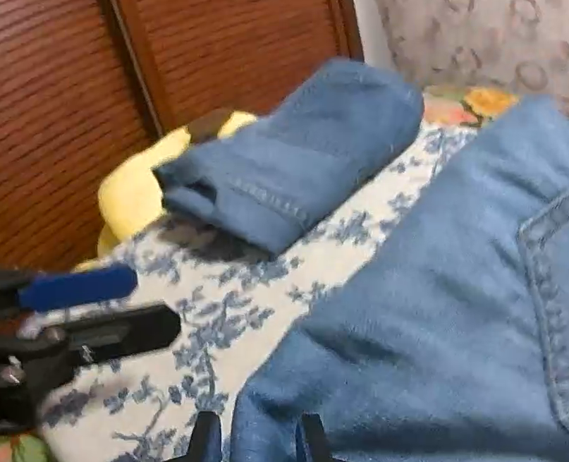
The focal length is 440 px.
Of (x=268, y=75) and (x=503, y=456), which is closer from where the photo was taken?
(x=503, y=456)

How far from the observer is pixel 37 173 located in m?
0.737

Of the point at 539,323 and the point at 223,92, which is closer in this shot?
the point at 539,323

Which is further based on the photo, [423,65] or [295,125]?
[423,65]

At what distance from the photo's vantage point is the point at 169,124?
2.945ft

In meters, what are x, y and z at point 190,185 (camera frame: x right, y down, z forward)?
(-0.076, -0.039, 0.349)

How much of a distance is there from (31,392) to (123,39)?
2.837 ft

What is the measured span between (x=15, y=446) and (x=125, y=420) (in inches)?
17.41

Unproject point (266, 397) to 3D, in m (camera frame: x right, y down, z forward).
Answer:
(-0.005, 0.051, 0.126)

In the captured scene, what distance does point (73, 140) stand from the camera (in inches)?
30.75

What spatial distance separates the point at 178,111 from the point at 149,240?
60.5 centimetres

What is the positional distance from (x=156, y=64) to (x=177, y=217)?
1.886 ft

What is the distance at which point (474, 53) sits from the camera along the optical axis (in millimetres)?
1862

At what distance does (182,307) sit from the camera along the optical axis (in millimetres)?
294

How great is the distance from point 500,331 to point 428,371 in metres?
0.029

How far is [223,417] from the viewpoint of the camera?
0.211 metres

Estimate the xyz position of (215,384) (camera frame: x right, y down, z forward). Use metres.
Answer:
(-0.039, 0.086, 0.231)

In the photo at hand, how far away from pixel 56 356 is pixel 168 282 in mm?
204

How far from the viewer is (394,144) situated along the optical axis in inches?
15.76

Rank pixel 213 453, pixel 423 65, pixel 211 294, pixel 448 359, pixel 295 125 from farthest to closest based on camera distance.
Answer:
1. pixel 423 65
2. pixel 295 125
3. pixel 211 294
4. pixel 448 359
5. pixel 213 453

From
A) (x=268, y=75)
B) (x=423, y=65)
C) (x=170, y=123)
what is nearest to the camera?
(x=170, y=123)

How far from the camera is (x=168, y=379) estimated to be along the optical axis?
0.241 metres

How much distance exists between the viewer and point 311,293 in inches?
10.97
